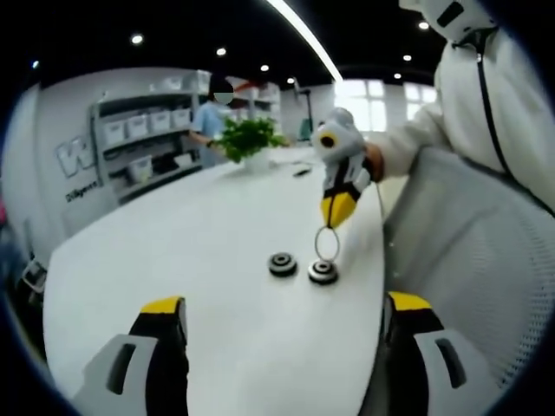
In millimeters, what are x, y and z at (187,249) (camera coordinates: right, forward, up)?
(-200, 351, -78)

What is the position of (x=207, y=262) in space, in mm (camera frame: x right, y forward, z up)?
(-136, 310, -91)

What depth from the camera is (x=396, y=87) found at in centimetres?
331.1

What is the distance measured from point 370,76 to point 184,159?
4.876 metres

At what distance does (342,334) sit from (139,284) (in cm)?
34.2

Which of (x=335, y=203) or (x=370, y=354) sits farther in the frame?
(x=335, y=203)

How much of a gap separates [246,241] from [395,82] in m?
5.464

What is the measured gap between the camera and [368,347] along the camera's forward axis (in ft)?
0.469

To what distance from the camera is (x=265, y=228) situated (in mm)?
405

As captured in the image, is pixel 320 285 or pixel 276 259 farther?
pixel 276 259

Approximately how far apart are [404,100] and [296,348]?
5.516 meters

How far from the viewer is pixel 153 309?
0.072 m

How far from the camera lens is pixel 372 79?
3510 millimetres

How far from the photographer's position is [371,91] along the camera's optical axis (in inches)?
145.38

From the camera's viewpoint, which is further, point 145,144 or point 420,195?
point 145,144

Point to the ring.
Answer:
(328, 243)

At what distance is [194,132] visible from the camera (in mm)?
1483

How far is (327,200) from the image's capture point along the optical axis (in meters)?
0.261
